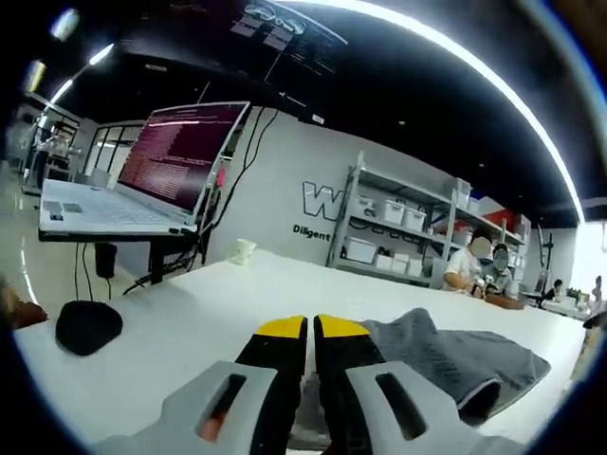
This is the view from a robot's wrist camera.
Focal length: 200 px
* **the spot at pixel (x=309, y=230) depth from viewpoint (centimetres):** 283.6
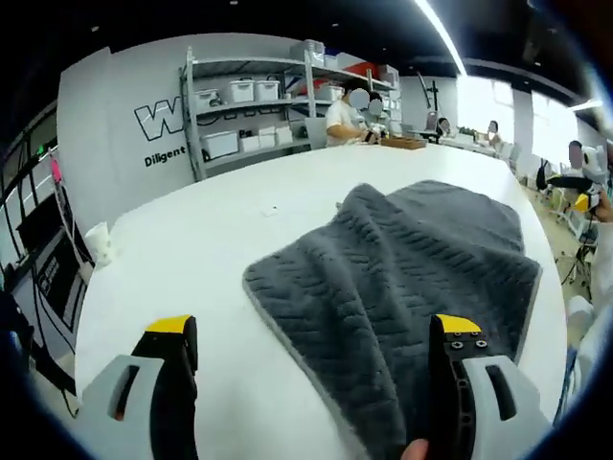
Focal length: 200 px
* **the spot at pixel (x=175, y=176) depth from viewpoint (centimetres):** 200.9
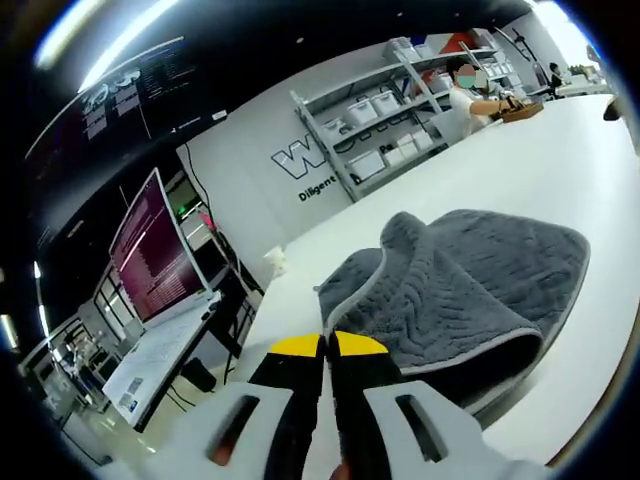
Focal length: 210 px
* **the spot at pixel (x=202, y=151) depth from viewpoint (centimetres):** 242.2
